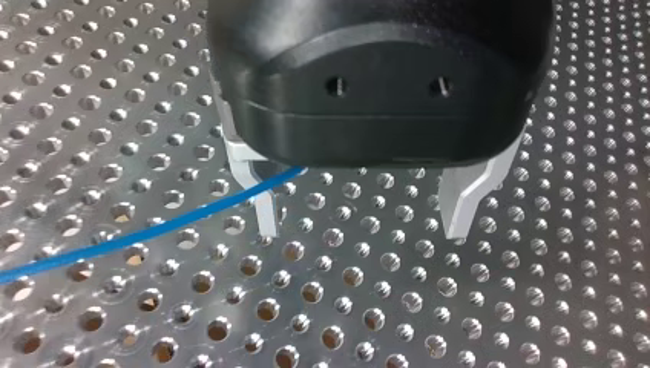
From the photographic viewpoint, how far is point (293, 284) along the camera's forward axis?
19.5 centimetres

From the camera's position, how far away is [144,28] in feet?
0.812

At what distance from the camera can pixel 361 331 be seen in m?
0.192

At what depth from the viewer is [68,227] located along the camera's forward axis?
18.4 cm

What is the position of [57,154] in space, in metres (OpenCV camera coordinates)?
(-0.116, -0.019, 0.199)

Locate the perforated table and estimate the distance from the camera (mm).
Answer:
(583, 253), 243 mm

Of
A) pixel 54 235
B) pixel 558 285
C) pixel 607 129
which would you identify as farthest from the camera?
pixel 607 129

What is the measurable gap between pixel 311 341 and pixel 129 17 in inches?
7.60

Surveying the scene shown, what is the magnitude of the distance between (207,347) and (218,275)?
0.029 metres

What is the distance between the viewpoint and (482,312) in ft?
0.690

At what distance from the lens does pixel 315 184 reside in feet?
0.731

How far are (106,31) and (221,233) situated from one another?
5.06 inches

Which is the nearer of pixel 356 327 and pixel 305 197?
pixel 356 327

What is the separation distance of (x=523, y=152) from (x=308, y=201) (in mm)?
136

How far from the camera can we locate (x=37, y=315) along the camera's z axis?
16.6cm

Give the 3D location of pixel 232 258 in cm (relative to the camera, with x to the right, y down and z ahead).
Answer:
(-4.1, 2.5, 19.4)

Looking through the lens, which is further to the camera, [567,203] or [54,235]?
[567,203]

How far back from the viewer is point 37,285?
6.71 inches
